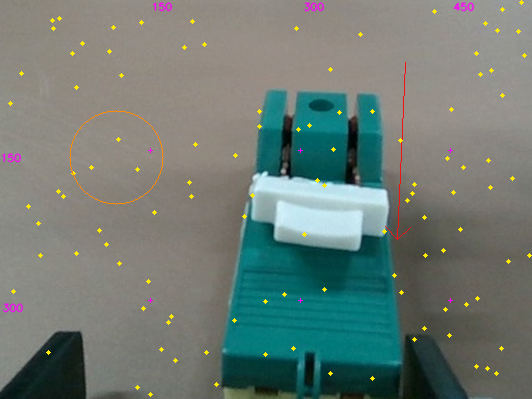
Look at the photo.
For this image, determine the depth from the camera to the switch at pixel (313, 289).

14.2 centimetres.

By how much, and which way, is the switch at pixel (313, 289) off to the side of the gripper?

2.0 centimetres right.

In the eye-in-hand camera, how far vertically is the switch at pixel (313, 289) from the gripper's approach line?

3.0 centimetres up.

